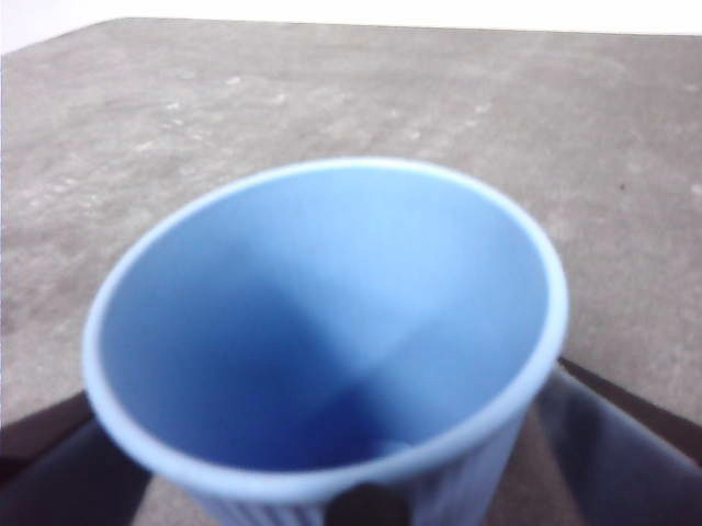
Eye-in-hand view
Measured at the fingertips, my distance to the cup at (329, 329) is 0.012 m.
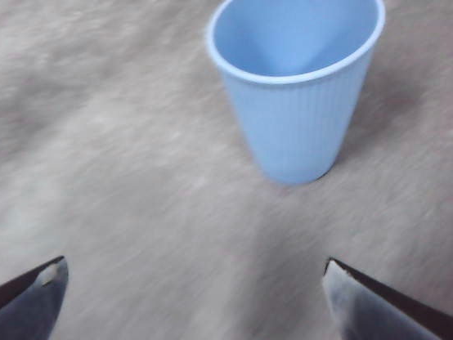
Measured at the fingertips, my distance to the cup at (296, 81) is 0.091 m.
